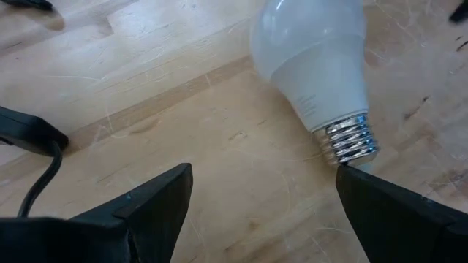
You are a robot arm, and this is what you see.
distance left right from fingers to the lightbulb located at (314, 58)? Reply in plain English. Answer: In the left-right direction, the lightbulb located at (314, 58) is displaced from the claw by 3 centimeters right.
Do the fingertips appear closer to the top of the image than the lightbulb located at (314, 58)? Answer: No.
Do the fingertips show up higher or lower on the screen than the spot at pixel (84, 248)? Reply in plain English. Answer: The fingertips are higher in the photo.
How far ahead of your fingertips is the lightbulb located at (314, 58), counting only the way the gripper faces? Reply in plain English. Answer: Ignoring sideways offset, the lightbulb located at (314, 58) is ahead of the fingertips along the approach axis by 2 centimeters.
